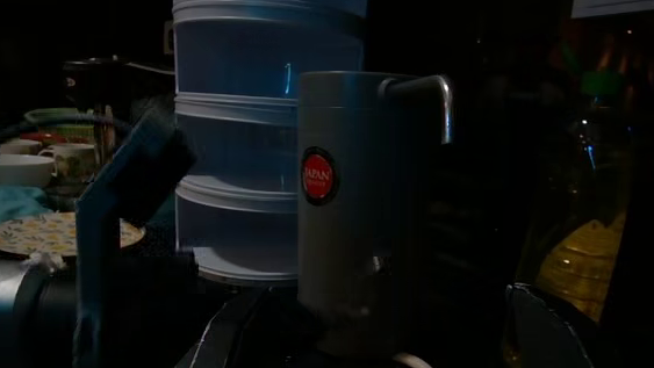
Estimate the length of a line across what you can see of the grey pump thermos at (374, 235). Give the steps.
Physical size ~ 23.6 cm
Endpoints: (374, 356), (376, 73)
Size in the image = sqrt((376 - 374)**2 + (356 - 73)**2) = 283 px
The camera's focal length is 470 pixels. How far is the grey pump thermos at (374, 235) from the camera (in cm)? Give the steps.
Distance = focal length * physical size / size in the image = 470 * 23.6 / 283 = 39.2 cm
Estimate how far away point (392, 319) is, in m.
0.406
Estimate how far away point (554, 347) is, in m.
0.088
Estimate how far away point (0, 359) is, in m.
0.215
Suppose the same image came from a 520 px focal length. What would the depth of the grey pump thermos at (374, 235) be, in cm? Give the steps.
Distance = focal length * physical size / size in the image = 520 * 23.6 / 283 = 43.4 cm
